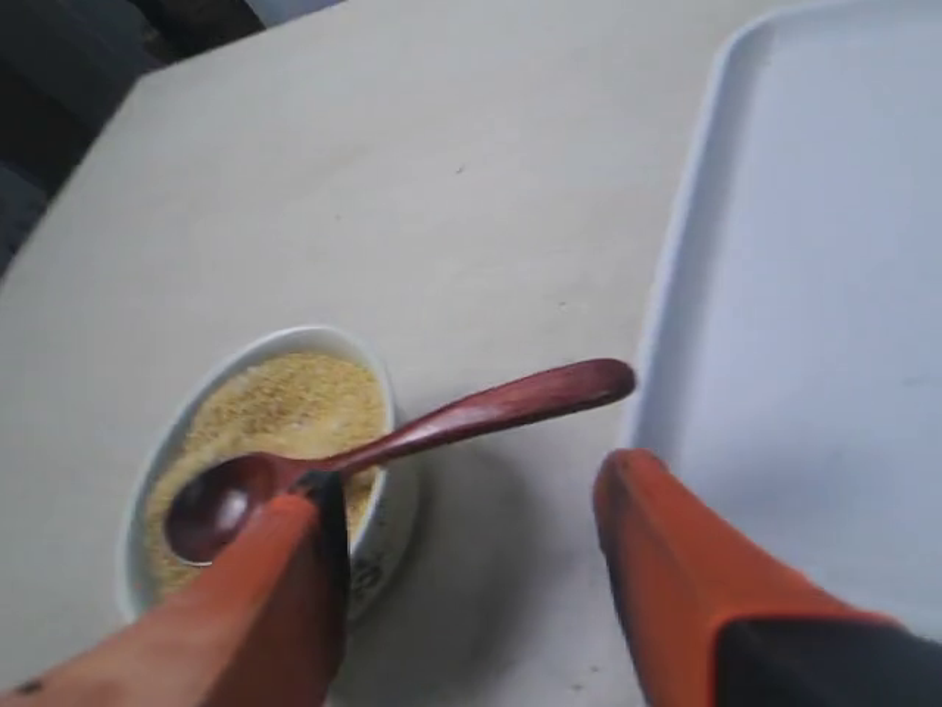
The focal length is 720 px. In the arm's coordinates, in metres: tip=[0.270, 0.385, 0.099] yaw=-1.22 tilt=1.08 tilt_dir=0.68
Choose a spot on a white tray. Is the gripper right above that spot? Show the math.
White tray: pixel (789, 401)
Going straight down, the gripper lands at: (686, 666)
Gap right in the image ≈ 0.046 m
Gap up in the image ≈ 0.073 m
Image right, in the arm's axes = (cos(yaw), sin(yaw)) = (cos(-1.22), sin(-1.22)) = (0.344, -0.939)
Image up, in the arm's axes = (-sin(yaw), cos(yaw)) = (0.939, 0.344)
Move = gap right × image right + gap up × image up = 0.046 × (0.344, -0.939) + 0.073 × (0.939, 0.344) = (0.084, -0.018) m
New position = tip + move = (0.270, 0.385) + (0.084, -0.018) = (0.354, 0.367) m
Distance to move = √(0.084² + (-0.018)²) = 0.086 m
Lined up (within 0.02 m)? 0.086 ≥ 0.02, so no
